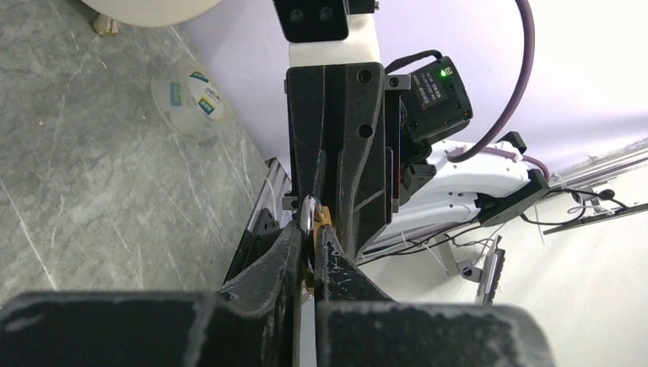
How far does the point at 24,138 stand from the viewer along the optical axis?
28.9 cm

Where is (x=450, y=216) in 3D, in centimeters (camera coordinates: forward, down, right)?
(51.3, 4.7, 18.0)

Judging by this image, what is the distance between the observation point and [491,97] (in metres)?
0.710

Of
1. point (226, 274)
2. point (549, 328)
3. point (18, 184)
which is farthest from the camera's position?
point (549, 328)

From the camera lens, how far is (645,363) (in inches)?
48.63

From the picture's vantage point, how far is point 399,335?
3.2 centimetres

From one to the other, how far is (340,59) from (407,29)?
49.3 cm

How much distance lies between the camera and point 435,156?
39.0cm

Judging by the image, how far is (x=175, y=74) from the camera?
47.4 centimetres

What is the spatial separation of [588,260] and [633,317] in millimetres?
294

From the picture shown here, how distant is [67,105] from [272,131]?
0.460 m

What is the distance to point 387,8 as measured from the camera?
25.32 inches

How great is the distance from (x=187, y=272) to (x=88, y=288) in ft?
0.401

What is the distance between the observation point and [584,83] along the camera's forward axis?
2.251ft

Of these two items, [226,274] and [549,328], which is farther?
[549,328]

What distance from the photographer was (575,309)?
1205 millimetres

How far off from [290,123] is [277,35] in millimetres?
535

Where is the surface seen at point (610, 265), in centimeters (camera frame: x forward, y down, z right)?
(109.3, 25.1, 87.9)

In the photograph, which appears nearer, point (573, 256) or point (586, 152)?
point (586, 152)

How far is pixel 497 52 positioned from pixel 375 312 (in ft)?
2.468

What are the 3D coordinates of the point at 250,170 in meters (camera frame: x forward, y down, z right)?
(0.660, -0.024, -0.133)

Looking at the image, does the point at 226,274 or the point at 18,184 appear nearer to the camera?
the point at 18,184

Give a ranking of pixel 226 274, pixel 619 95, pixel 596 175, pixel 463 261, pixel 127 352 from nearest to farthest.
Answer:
1. pixel 127 352
2. pixel 226 274
3. pixel 619 95
4. pixel 596 175
5. pixel 463 261
